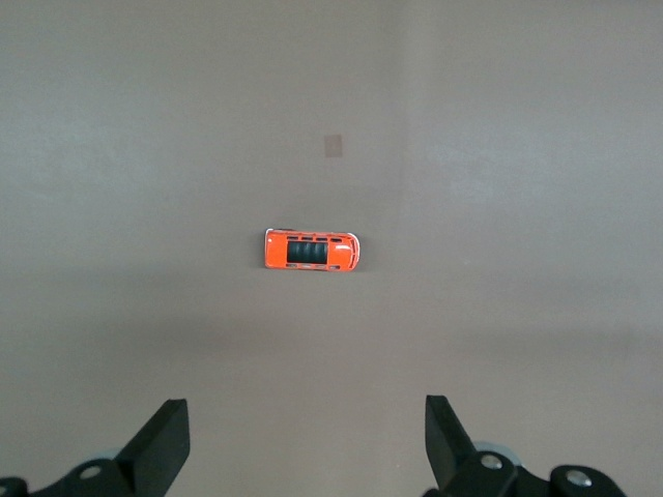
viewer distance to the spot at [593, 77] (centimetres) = 55
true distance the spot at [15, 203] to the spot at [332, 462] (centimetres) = 57
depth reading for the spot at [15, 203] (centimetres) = 54
